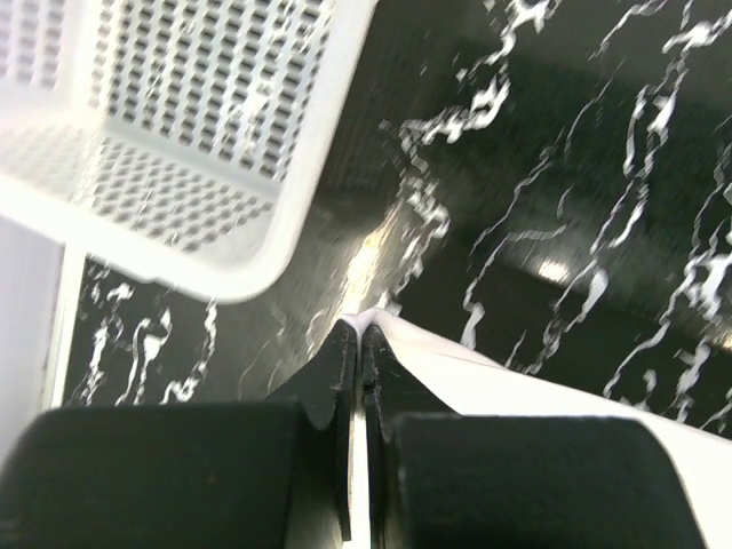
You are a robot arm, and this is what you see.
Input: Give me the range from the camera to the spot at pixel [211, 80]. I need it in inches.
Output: 11.2 in
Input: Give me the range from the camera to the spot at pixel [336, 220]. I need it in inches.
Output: 11.4 in
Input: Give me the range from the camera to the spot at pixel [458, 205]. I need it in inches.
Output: 10.6 in
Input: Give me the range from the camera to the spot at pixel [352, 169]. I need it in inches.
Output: 11.0 in
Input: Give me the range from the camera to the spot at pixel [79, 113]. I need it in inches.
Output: 12.3 in
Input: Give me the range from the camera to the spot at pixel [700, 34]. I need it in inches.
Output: 8.8 in
